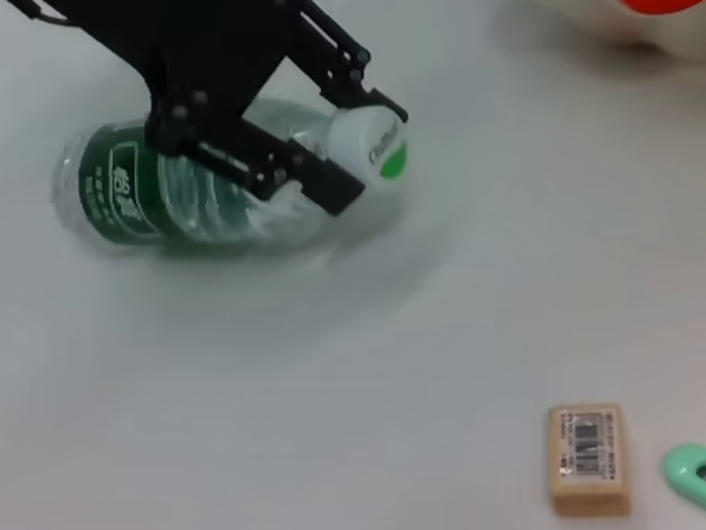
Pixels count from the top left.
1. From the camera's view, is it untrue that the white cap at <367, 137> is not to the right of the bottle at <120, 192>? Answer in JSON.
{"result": "yes"}
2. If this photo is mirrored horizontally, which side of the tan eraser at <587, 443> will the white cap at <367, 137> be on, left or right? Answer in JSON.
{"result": "right"}
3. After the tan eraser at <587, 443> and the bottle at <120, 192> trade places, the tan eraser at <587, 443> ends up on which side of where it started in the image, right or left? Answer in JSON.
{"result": "left"}
